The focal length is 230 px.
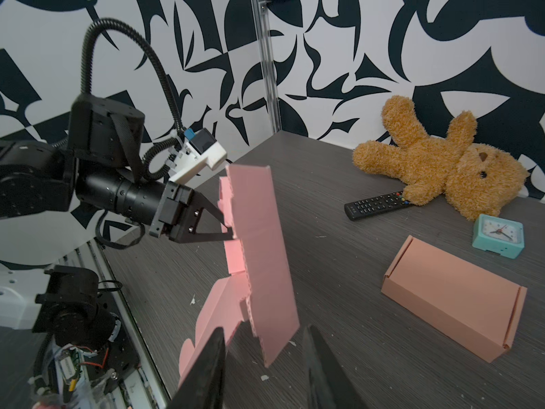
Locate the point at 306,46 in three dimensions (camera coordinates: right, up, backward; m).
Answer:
(0.101, 0.454, -0.712)

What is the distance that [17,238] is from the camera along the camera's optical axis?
0.523 meters

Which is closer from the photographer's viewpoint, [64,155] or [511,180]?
[64,155]

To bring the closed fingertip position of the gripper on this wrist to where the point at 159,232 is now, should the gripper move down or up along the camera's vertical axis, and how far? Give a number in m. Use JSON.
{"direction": "up", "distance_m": 0.021}

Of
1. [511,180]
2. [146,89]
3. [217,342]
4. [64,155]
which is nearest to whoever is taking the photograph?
[217,342]

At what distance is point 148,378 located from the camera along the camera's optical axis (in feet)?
1.177

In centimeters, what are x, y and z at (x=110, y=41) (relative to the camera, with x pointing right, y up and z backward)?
(-37.3, 35.1, -51.7)

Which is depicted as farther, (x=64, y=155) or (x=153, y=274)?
(x=153, y=274)

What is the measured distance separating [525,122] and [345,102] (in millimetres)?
398

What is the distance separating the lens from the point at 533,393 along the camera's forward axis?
0.939 ft

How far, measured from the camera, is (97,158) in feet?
0.845

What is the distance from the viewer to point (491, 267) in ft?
1.321

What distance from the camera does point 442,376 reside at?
1.013ft

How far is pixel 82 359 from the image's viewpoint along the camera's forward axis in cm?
37.8

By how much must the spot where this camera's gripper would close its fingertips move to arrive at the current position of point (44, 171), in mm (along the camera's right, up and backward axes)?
(-239, 84, -143)

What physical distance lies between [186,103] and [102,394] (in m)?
0.662

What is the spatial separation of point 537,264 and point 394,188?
262 mm

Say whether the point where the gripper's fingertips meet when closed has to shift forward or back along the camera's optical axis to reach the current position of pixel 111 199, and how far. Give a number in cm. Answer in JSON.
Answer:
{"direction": "forward", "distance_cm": 18.3}

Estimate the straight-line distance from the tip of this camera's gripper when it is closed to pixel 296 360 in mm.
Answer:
308

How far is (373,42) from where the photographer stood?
23.02 inches

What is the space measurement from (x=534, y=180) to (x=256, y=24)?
0.830m

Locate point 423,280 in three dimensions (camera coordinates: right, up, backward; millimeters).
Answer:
(234, -111, -361)

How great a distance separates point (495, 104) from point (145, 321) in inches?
32.22

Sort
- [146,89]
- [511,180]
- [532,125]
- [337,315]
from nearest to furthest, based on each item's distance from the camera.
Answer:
[337,315] < [511,180] < [532,125] < [146,89]

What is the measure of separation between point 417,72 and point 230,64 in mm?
534

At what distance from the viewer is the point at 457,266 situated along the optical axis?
0.369 metres

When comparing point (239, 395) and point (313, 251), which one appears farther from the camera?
point (313, 251)
